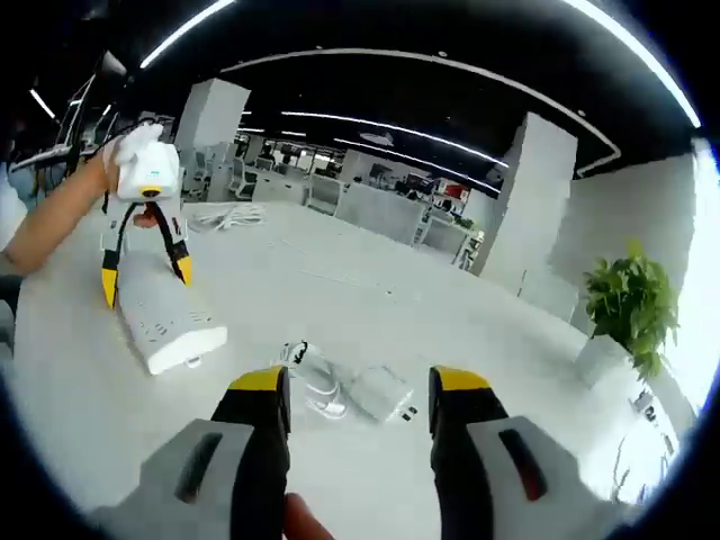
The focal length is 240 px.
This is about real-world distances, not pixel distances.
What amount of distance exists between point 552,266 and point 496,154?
8.879ft

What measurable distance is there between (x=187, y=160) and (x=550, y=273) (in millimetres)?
5203

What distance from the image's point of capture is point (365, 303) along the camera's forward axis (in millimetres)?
402

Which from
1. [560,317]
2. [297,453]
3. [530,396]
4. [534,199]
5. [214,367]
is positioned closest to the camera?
[297,453]

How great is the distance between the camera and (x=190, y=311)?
187 mm

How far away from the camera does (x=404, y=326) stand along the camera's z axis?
36.6 centimetres

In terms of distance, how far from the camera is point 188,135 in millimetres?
3126

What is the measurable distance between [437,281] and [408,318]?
0.964 feet

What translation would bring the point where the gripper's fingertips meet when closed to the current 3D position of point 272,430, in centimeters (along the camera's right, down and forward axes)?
(-4.0, -0.1, -6.6)

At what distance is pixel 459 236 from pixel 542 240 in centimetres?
107.7

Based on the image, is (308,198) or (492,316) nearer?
(492,316)

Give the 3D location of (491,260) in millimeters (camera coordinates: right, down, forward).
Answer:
(1468, -75, 2354)

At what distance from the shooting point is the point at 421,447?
16.6cm

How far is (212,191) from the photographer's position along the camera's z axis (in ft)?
10.320

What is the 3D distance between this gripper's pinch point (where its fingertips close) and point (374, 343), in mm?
180

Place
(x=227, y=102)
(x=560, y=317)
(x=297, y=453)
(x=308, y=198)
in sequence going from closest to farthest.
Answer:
(x=297, y=453)
(x=560, y=317)
(x=308, y=198)
(x=227, y=102)

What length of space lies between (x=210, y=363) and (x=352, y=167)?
16.317 feet

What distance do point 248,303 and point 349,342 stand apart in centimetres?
14.2

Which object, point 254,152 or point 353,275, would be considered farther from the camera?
point 254,152

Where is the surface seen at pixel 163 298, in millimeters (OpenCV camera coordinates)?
(-198, 32, 178)

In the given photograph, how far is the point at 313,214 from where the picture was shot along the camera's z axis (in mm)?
1024

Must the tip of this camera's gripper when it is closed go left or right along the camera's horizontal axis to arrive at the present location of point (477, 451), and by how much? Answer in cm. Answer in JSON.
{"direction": "right", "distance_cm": 2.2}

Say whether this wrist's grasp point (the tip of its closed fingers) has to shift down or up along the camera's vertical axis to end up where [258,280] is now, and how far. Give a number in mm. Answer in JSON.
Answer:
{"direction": "up", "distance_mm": 34}

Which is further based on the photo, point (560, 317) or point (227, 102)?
point (227, 102)

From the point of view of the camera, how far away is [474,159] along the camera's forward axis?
4218 mm

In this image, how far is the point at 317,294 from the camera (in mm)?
375

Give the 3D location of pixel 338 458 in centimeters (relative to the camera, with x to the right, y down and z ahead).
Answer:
(-1.7, 14.9, 13.9)
